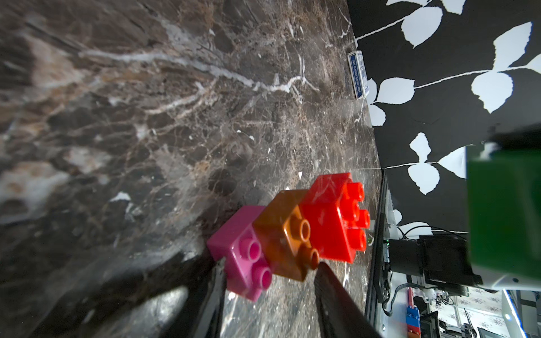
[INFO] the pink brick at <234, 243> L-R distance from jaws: left by 1.5 centimeters
